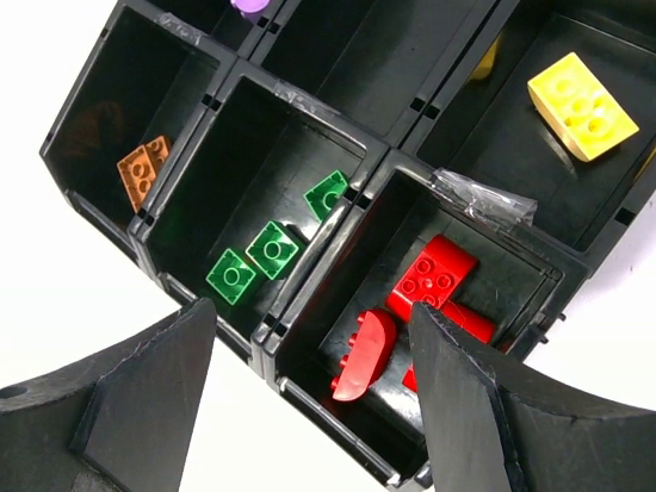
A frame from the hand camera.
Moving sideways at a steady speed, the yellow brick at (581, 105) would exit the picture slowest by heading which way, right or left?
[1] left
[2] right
1
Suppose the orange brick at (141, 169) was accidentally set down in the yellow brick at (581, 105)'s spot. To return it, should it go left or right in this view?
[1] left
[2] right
1
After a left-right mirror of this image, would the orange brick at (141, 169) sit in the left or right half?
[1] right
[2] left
1
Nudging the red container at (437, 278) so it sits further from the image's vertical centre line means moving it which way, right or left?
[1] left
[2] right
2
